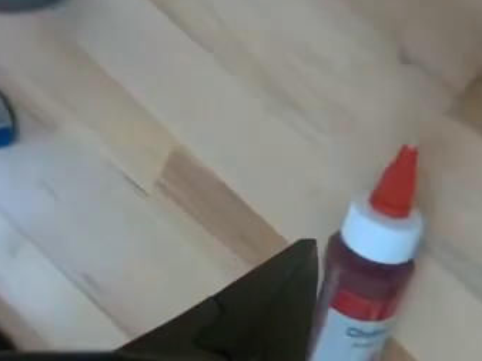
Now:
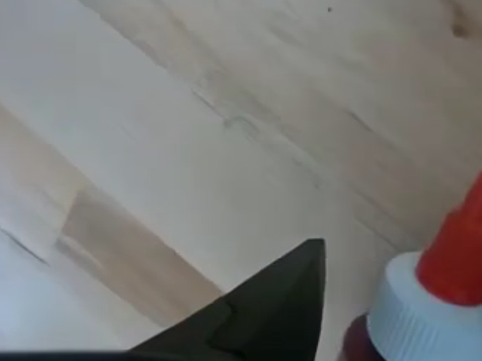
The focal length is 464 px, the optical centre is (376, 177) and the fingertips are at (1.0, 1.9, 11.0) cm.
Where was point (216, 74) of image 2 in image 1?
[264, 82]
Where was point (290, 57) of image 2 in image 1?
[308, 73]
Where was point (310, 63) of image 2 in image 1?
[319, 76]
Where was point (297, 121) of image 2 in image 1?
[311, 111]
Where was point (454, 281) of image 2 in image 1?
[389, 203]
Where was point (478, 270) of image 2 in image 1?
[403, 199]
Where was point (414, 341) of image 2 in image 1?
[366, 235]
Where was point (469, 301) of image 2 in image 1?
[399, 216]
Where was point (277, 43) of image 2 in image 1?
[301, 64]
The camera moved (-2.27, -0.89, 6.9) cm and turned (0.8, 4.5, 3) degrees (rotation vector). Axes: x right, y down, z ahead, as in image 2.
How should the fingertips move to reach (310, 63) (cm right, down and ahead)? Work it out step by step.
Same point in image 1: (319, 76)
Lens distortion: small
Corrected for the turn = (319, 76) rotated by (-0.8, -4.5, -3) degrees = (277, 86)
Parallax in x = 277 - 310 = -33 px
Pixels from centre = 277 - 376 = -99 px
Depth = (focal length * move right - pixels from centre * move ahead) / parallax = (464 * (-2.27) - (-99) * 6.9) / (-33) = (-1053.28 - (-683.1)) / (-33) = -370.18 / (-33) = 11.2 cm
Right of the camera = (x - centre x) * depth / focal length = (310 - 376) * 11.2 / 464 = -1.6 cm
Down from the camera = (y - centre y) * depth / focal length = (63 - 177) * 11.2 / 464 = -2.8 cm
Offset = (right, down, depth) - fingertips = (-1.6, -2.8, 11.2) - (1.0, 1.9, 11.0) = (-2.6, -4.7, 0.2) cm
Between the fingers? no
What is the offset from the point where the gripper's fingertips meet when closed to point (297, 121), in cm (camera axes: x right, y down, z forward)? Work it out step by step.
Same point in image 1: (311, 111)
Lens distortion: small
Corrected for the turn = (311, 111) rotated by (-0.8, -4.5, -3) degrees = (270, 121)
Parallax in x = 270 - 297 = -27 px
Pixels from centre = 270 - 376 = -106 px
Depth = (focal length * move right - pixels from centre * move ahead) / parallax = (464 * (-2.27) - (-106) * 6.9) / (-27) = (-1053.28 - (-731.4)) / (-27) = -321.88 / (-27) = 11.9 cm
Right of the camera = (x - centre x) * depth / focal length = (297 - 376) * 11.9 / 464 = -2.0 cm
Down from the camera = (y - centre y) * depth / focal length = (121 - 177) * 11.9 / 464 = -1.4 cm
Offset = (right, down, depth) - fingertips = (-2.0, -1.4, 11.9) - (1.0, 1.9, 11.0) = (-3.0, -3.3, 0.9) cm
Between the fingers? no
